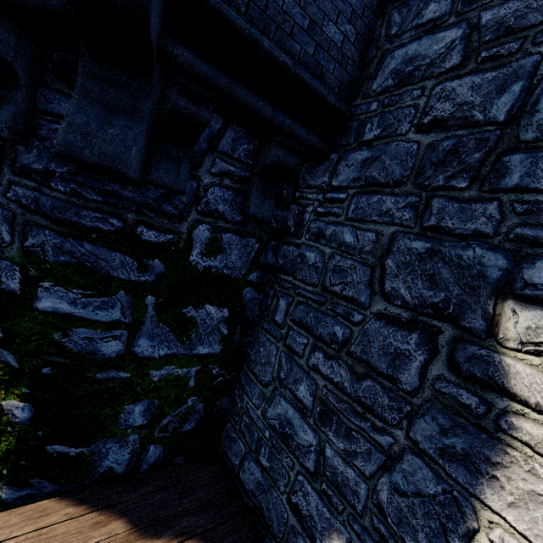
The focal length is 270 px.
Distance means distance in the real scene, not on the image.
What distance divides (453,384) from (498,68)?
2156 millimetres

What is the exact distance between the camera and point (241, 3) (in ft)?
6.64

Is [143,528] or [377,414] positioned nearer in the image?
[377,414]

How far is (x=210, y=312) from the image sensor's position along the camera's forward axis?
3176 millimetres

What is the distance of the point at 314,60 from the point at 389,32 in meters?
0.85

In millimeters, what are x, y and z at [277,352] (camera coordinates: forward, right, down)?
(3154, 74, 941)

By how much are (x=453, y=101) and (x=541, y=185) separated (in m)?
0.93

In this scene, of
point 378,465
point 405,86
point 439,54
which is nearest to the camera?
point 378,465

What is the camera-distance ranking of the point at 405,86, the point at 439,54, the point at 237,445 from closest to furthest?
the point at 439,54 → the point at 405,86 → the point at 237,445

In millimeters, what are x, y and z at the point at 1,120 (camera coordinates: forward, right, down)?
(2107, -2098, -1176)

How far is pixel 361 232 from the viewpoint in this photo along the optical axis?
2506mm

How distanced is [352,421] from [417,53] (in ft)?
10.5

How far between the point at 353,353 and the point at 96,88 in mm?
2834

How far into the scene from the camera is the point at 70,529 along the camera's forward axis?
2449mm

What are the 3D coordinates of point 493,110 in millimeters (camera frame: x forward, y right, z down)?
(1836, 1500, -1087)

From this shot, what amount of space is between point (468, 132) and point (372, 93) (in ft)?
3.72

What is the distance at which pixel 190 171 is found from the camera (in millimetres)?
2621

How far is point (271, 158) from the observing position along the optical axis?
2693 millimetres

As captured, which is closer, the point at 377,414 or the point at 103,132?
the point at 103,132

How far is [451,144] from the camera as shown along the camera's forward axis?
2.01m

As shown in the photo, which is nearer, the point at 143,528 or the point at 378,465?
the point at 378,465

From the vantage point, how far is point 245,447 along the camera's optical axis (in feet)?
11.0

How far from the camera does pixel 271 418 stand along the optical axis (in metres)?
3.07
